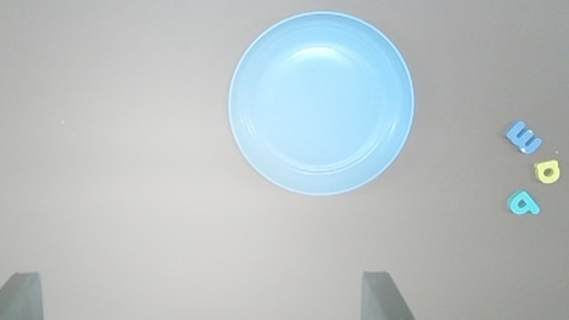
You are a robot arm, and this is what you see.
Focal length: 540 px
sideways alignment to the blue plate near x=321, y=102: Right by 10 cm
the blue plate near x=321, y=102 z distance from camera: 59 cm
